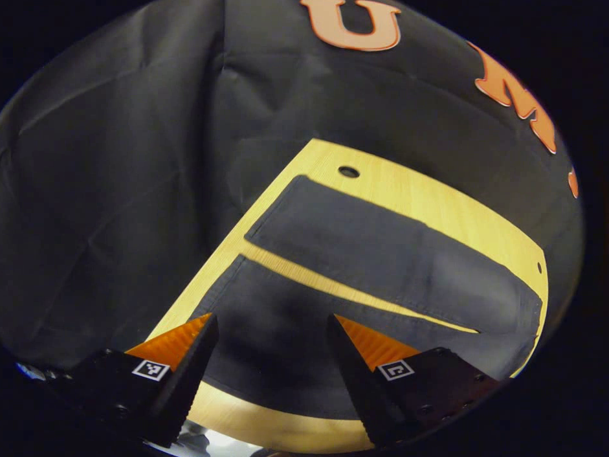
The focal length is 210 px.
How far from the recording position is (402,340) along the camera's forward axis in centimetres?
20.9

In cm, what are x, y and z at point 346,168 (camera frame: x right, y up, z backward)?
(10.5, 16.3, -47.6)

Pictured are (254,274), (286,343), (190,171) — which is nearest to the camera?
(286,343)

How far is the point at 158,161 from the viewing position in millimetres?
491

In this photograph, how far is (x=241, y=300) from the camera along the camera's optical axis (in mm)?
222

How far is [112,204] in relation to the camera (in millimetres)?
402

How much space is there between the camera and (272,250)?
0.925 ft

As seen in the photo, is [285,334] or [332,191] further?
[332,191]

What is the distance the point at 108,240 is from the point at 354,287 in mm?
681

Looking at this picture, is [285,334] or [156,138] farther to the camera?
[156,138]

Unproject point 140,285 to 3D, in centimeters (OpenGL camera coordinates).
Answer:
(-61.5, -25.2, -57.9)

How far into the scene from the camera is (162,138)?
46.6cm

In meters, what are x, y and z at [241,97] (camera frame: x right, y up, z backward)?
(-0.191, 0.515, -0.554)

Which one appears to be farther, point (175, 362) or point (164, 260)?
point (164, 260)

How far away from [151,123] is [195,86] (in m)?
0.208

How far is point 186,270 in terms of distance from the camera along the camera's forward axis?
78.0 cm

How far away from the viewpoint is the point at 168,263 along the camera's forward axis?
68.0 cm

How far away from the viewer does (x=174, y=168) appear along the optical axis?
1.827 feet

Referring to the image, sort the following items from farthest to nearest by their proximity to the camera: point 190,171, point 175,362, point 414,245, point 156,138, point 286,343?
1. point 190,171
2. point 156,138
3. point 414,245
4. point 286,343
5. point 175,362

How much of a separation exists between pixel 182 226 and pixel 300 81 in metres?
0.714

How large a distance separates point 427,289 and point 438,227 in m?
0.177

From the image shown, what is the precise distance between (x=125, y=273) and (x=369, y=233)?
760 mm

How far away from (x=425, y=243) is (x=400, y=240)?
5.8cm
